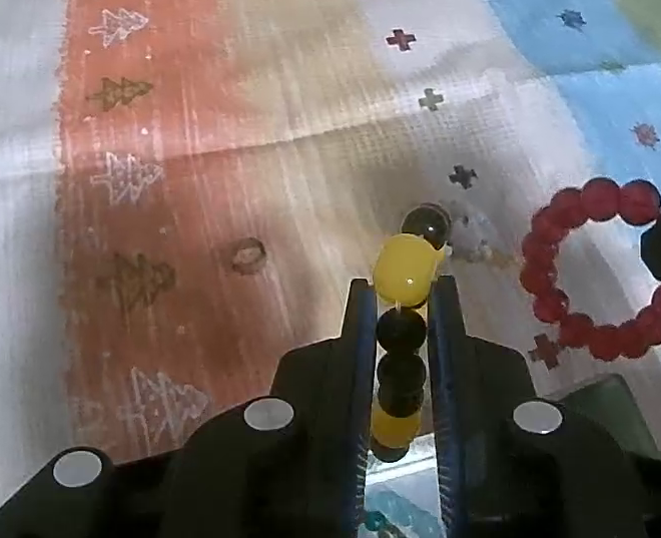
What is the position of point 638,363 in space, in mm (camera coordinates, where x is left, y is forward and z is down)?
(-159, 295, 56)

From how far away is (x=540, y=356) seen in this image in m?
0.302

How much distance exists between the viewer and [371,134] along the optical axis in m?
0.360

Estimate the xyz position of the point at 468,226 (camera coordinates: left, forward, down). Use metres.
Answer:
(-0.076, 0.336, -0.023)

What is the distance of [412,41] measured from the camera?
395 millimetres

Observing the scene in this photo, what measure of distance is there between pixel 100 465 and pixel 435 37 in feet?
1.276

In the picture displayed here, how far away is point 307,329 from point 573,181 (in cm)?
18.3

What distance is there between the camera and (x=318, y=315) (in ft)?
1.010

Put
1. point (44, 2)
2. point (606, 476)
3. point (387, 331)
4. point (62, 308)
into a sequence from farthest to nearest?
1. point (44, 2)
2. point (62, 308)
3. point (387, 331)
4. point (606, 476)

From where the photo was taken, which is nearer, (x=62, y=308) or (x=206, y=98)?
(x=62, y=308)

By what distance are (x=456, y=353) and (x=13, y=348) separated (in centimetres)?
26.0

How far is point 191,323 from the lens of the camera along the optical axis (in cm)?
29.8

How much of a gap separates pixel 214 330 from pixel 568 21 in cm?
34.3

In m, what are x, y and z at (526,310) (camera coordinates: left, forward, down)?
(-0.102, 0.314, 0.024)

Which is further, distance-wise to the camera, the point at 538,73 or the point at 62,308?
the point at 538,73

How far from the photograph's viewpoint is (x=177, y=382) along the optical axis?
282 millimetres

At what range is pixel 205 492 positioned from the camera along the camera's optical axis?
0.226ft

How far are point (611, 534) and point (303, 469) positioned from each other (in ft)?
0.127

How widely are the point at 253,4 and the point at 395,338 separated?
35.9 centimetres

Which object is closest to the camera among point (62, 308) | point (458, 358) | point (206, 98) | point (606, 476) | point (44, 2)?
point (606, 476)

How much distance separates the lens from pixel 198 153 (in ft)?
1.136

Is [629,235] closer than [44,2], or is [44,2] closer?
[629,235]

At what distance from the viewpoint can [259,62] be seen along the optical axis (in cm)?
38.3
